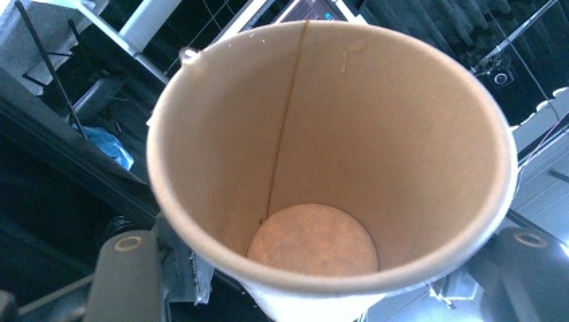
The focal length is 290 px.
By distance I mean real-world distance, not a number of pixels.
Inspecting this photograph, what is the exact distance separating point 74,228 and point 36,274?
184 millimetres

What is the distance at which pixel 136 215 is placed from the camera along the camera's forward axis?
3.947ft

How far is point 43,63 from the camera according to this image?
1.714 m

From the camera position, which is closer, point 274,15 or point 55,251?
point 55,251

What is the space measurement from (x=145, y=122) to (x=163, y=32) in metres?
0.617

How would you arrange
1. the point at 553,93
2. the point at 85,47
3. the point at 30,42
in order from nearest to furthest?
the point at 30,42 < the point at 85,47 < the point at 553,93

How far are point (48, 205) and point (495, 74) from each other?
2688 mm

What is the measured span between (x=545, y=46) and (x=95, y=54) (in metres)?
3.019

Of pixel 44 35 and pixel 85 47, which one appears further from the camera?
pixel 85 47

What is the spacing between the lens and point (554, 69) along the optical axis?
6.859 ft

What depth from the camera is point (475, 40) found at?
203.7cm

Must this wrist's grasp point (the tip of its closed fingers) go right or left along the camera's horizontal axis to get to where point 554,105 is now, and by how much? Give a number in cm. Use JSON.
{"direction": "right", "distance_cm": 199.1}

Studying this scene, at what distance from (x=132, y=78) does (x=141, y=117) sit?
0.263m

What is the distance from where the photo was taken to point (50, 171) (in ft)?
3.599

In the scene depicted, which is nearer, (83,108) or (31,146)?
(31,146)

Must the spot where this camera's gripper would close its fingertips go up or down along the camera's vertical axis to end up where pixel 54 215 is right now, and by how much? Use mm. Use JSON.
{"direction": "down", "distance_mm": 188}

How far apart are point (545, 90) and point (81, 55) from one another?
324.9cm

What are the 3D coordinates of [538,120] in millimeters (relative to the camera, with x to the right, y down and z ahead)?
(1932, -308, 2195)

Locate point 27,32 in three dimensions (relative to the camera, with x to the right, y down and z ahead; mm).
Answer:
(-1278, -637, 1446)

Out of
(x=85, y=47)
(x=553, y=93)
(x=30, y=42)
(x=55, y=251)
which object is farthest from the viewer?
(x=553, y=93)

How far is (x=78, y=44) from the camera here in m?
1.798

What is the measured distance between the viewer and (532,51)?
2.028m

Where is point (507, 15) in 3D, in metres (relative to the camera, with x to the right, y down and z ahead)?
(1.490, -0.967, 1.927)

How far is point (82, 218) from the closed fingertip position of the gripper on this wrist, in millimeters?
1268

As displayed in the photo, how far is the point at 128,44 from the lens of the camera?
167.7 centimetres

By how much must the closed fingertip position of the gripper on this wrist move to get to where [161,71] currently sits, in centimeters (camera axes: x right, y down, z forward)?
(-75.5, -54.9, 166.0)

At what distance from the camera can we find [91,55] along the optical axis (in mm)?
1837
